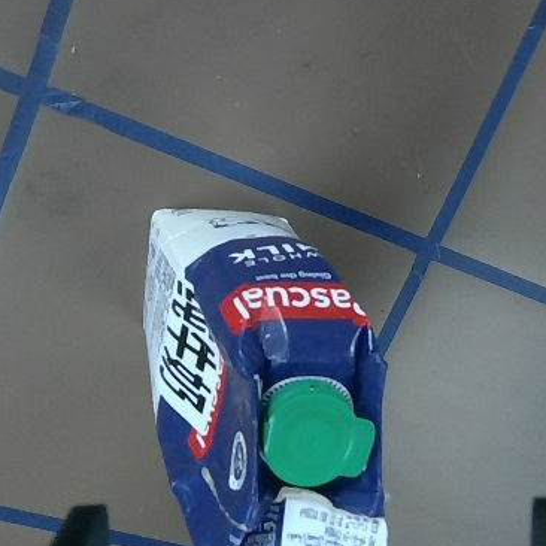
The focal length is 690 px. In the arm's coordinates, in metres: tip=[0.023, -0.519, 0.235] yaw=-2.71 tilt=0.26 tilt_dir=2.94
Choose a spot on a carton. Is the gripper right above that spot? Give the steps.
Carton: pixel (270, 409)
Going straight down, the gripper lands at: (269, 417)
Offset right in the image ≈ 0.000 m
Offset up in the image ≈ 0.001 m
Image right, in the arm's axes = (cos(yaw), sin(yaw)) = (cos(-2.71), sin(-2.71)) = (-0.908, -0.418)
Image up, in the arm's axes = (-sin(yaw), cos(yaw)) = (0.418, -0.908)
Move = offset right · image right + offset up · image up = 0.000 · (-0.908, -0.418) + 0.001 · (0.418, -0.908) = (0.000, -0.001) m
Target = tip + move = (0.023, -0.519) + (0.000, -0.001) = (0.023, -0.520) m
Distance to move = √(0.000² + (-0.001)²) = 0.001 m
Lined up (within 0.02 m)? 0.001 < 0.02, so yes
